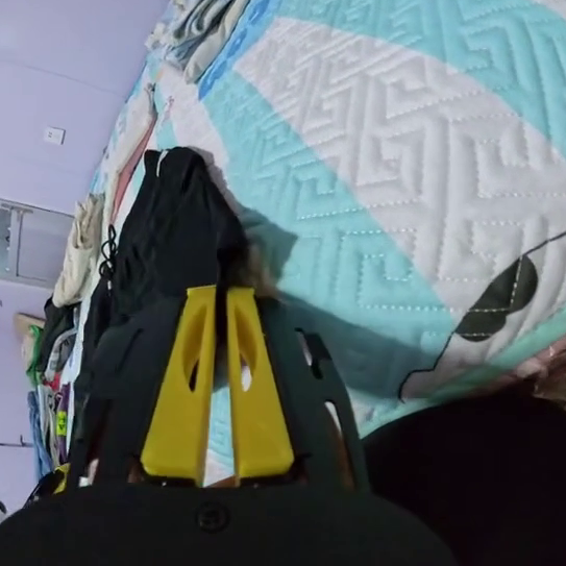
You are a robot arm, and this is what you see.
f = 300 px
**Question:** is the camera less than 100 mm away from the spot at 286,465
**Answer:** yes

**Question:** In terms of distance to the camera, which is greater: the spot at 55,216 or the spot at 242,166? Tell me briefly.
**Answer:** My answer is the spot at 55,216.

**Question:** What's nearer the camera in this picture, the spot at 348,123 or the spot at 322,73? Tell me briefly.
**Answer:** That's the spot at 348,123.

